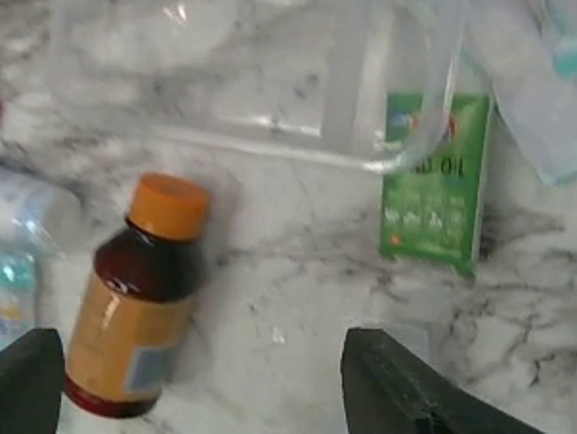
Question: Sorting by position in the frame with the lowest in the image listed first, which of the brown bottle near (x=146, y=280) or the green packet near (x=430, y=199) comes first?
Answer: The brown bottle

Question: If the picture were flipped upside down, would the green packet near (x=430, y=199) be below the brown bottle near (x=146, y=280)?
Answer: Yes

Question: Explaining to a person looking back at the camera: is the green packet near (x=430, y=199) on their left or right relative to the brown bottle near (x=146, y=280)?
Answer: Left

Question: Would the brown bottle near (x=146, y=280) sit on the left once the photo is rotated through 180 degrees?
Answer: No

